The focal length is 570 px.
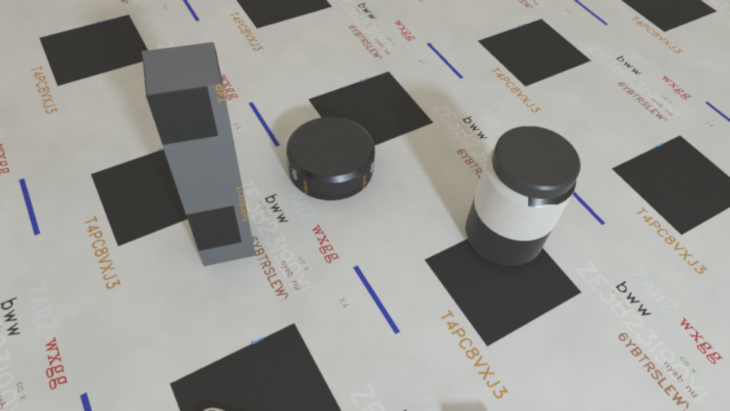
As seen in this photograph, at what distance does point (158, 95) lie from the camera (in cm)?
34.0

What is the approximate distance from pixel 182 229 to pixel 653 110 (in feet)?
1.734

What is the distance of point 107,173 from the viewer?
553 mm

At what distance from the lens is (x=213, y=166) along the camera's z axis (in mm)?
401

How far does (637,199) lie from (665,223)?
34 millimetres

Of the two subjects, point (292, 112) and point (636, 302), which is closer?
point (636, 302)

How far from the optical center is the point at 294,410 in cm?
42.8

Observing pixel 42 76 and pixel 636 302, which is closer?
pixel 636 302

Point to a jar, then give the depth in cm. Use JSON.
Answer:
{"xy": [521, 194], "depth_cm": 43.5}

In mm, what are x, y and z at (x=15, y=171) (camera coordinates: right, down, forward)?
(-336, -33, 548)

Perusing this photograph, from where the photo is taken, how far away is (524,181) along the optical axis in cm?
42.6

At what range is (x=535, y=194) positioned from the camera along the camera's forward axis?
1.410 ft

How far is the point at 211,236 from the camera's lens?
46.5 cm

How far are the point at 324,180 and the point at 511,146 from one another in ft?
0.558

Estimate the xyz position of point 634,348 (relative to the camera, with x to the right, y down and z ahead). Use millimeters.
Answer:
(223, 119, 472)

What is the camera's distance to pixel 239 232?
0.471m

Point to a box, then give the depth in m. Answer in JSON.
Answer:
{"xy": [200, 147], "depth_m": 0.383}

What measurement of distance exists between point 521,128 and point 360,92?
0.233 metres

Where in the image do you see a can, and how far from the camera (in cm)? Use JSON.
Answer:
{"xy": [330, 158], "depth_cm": 53.3}

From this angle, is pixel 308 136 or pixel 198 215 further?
pixel 308 136
